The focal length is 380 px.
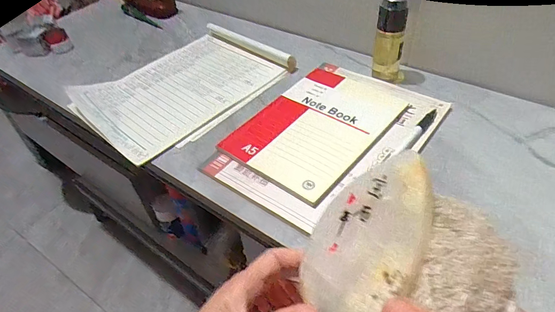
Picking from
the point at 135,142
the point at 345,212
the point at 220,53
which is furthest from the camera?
the point at 220,53

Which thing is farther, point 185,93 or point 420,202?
point 185,93

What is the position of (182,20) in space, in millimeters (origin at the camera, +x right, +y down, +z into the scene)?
(-188, -268, 743)

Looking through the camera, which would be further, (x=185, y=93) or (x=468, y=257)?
(x=185, y=93)

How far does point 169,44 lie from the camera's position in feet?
2.23

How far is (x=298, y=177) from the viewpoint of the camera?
0.39 meters

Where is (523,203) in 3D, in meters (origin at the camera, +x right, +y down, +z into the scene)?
(0.233, 0.045, 0.357)

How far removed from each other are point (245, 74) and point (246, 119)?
110 millimetres

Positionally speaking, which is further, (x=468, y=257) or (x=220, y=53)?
(x=220, y=53)

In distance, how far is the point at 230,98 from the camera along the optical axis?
1.733ft

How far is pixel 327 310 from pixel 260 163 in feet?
0.70

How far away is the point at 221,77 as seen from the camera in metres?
0.56

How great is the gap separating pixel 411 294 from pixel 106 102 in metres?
0.49

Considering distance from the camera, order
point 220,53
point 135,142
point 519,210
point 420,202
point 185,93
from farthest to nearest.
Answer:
point 220,53, point 185,93, point 135,142, point 519,210, point 420,202

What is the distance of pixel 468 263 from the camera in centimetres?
19.1

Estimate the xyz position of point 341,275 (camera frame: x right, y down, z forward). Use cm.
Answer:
(3.9, 7.2, 22.7)

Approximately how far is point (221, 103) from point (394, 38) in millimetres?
246

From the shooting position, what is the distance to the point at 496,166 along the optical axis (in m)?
0.40

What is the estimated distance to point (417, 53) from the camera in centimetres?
53.0

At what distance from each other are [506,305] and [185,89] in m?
0.47

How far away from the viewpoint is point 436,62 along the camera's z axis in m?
0.53

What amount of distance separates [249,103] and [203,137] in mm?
84

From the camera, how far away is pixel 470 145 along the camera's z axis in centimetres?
42.4
